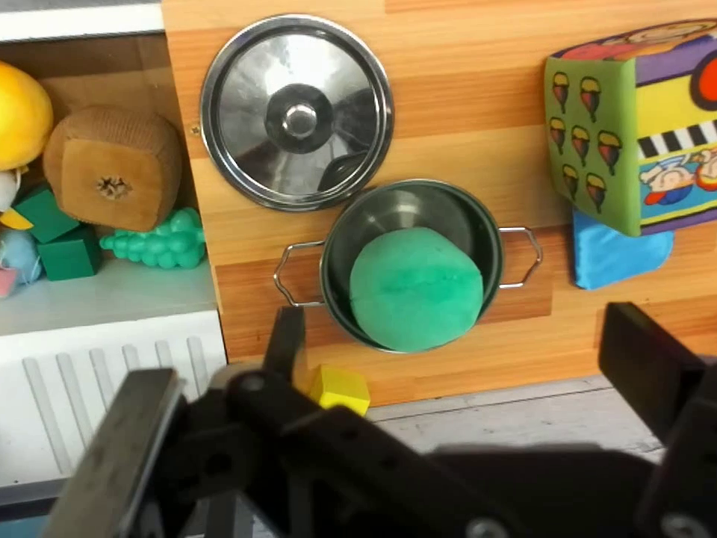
Comparing the small metal bowl at (417, 202) and the green plush toy at (414, 277), the smaller distance from the camera belongs to the green plush toy.
The true width of the green plush toy at (414, 277) is 0.065 metres.
The depth at the lid is 0.279 metres.
